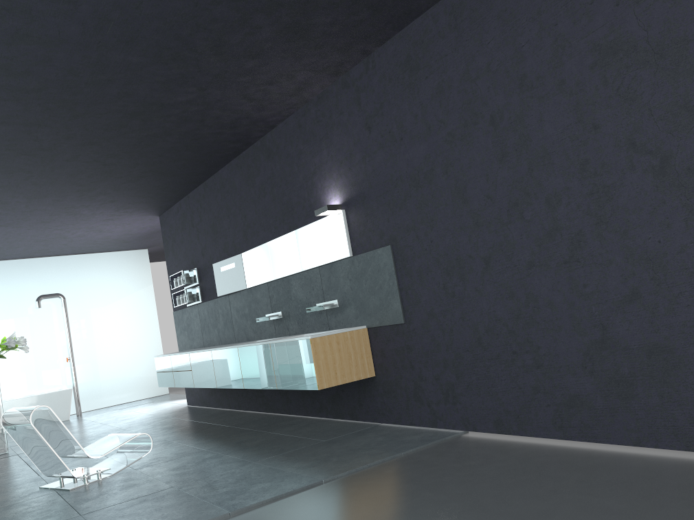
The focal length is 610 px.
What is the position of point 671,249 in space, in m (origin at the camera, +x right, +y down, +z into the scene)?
(2.06, -0.07, 3.87)

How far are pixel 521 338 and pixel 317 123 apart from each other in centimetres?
358

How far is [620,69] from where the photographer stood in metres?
4.05

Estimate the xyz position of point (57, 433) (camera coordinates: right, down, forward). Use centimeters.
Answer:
(-293, 176, 613)

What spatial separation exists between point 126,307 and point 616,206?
44.0 ft

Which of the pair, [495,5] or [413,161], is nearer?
[495,5]

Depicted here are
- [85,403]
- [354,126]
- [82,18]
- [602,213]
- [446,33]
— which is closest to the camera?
[602,213]

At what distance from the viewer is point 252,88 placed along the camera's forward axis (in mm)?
6565

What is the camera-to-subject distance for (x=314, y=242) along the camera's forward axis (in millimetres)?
7346

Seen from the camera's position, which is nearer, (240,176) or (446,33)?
(446,33)

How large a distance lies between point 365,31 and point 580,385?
3.62 metres

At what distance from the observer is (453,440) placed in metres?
5.38

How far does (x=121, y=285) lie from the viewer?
50.1 ft

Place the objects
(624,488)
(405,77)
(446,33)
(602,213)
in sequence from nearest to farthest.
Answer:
(624,488) < (602,213) < (446,33) < (405,77)

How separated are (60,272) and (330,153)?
10.2 meters

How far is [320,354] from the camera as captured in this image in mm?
6274

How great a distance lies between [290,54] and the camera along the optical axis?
232 inches

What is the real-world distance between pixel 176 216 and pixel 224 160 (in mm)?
2732

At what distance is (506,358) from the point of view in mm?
5077

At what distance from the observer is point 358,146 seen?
21.4ft

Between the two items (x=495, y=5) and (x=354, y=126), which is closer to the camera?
(x=495, y=5)

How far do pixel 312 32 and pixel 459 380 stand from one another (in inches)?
135

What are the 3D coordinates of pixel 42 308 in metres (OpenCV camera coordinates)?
(-7.12, 1.14, 14.20)
